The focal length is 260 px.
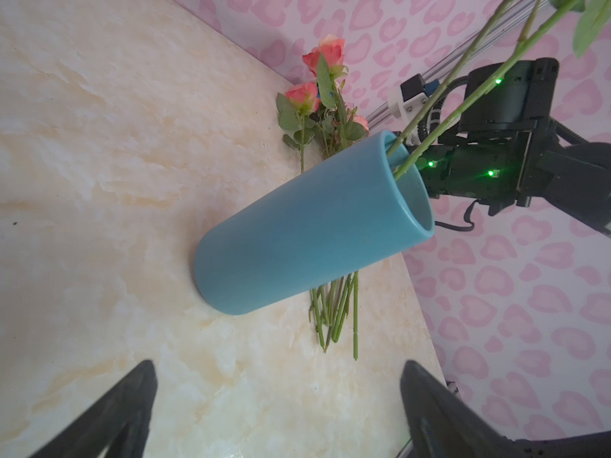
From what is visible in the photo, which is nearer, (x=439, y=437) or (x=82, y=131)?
(x=439, y=437)

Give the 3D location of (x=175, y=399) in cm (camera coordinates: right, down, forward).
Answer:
(-11.5, 14.0, 21.2)

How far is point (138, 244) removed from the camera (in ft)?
0.759

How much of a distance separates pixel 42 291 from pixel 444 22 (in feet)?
2.809

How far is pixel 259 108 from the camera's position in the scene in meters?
0.469

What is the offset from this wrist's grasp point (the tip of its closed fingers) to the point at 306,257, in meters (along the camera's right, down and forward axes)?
(0.012, -0.032, 0.094)

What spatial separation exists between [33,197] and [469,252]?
824 mm

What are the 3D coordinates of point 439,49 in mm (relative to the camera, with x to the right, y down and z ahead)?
(340, -433, 709)

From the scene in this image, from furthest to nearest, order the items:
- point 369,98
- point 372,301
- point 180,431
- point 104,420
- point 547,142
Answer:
point 369,98 > point 372,301 > point 547,142 > point 180,431 > point 104,420

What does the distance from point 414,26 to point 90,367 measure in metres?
0.809

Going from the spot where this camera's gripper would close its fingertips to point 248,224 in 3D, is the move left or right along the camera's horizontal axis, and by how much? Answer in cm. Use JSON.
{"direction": "left", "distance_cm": 3.8}

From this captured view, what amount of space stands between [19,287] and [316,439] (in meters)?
0.331

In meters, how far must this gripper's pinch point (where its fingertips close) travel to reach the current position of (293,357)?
0.258

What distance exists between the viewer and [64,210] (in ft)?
0.640

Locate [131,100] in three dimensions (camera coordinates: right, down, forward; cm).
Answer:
(-20.3, -14.1, 27.8)

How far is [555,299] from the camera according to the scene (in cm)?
61.5

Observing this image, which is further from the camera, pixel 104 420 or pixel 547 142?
pixel 547 142

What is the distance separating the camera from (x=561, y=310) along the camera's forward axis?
0.608 meters

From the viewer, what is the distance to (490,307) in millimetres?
676

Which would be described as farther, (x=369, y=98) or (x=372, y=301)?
(x=369, y=98)

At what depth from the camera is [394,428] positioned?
0.439m

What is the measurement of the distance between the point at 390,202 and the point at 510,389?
0.735 metres

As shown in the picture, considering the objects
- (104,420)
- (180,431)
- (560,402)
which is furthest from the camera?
(560,402)

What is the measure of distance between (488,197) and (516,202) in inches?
0.93

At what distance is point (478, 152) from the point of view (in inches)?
11.86

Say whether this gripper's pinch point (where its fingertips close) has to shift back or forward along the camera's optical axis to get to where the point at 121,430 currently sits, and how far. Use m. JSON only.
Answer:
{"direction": "back", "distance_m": 0.025}

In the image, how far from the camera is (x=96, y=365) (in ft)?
0.588
